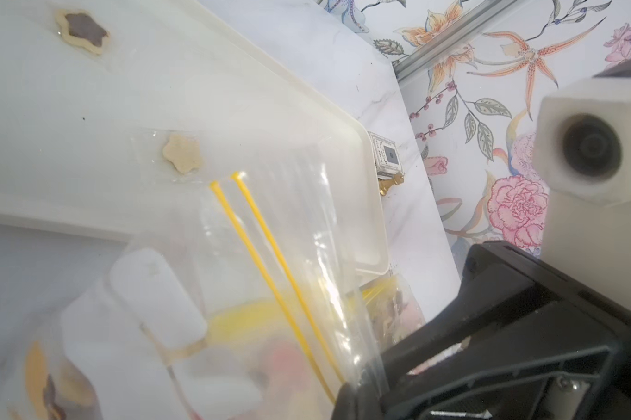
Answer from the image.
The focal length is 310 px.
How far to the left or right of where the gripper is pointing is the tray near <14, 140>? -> 7.7 inches to the left
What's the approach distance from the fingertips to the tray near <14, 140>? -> Approx. 4.6 inches
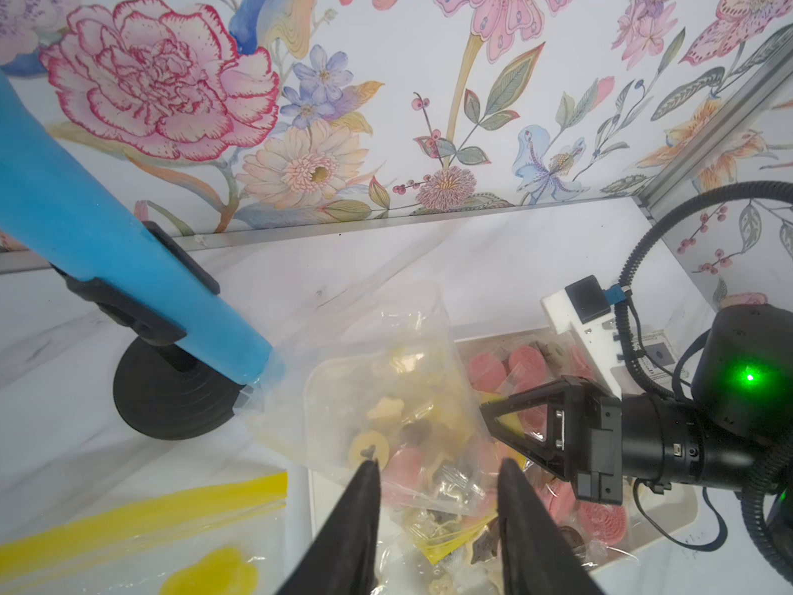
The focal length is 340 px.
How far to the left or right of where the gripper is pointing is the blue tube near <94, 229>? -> 5.6 inches to the left
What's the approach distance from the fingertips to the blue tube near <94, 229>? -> Approx. 2.8 inches
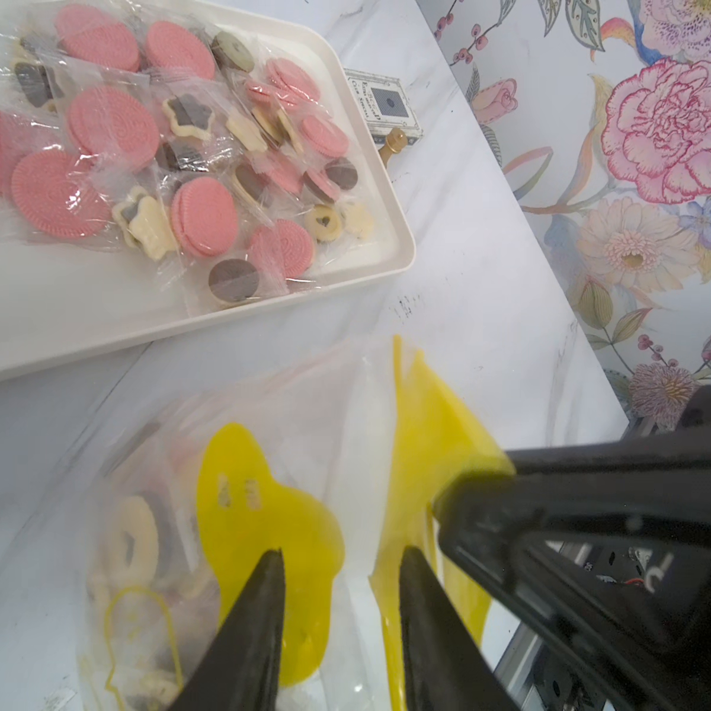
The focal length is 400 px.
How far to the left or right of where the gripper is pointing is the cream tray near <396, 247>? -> 1.8 inches to the right
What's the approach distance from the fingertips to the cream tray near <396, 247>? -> Approx. 11.4 inches
